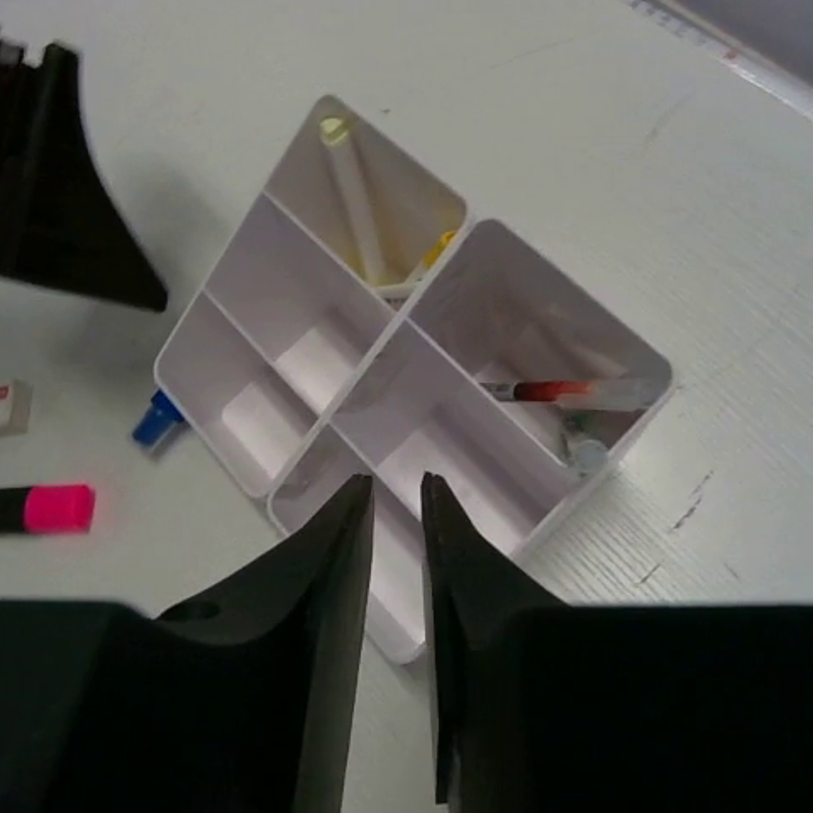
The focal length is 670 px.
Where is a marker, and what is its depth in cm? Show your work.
Position in the image: (36, 508)
Endpoints: (7, 488), (9, 532)
Size in the image = sqrt((9 - 7)**2 + (532 - 488)**2) = 44 px
Real size ~ 2.6 cm
Distance = focal length * real size / size in the image = 670 * 2.6 / 44 = 39.6 cm
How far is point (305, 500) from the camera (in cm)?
31.6
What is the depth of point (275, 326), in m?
0.37
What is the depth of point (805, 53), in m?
0.41
